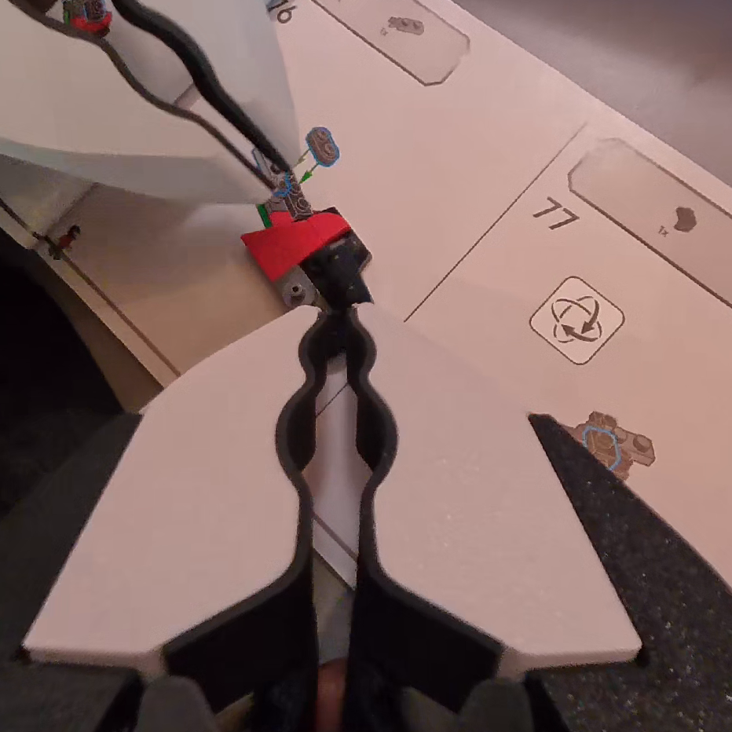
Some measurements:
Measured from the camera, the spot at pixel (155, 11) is 4 in away.
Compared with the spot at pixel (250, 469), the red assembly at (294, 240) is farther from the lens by 3 in.
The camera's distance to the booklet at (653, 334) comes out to 6 in.
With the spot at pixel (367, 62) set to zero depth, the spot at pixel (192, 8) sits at -2 in.
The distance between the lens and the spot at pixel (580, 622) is 3 in.
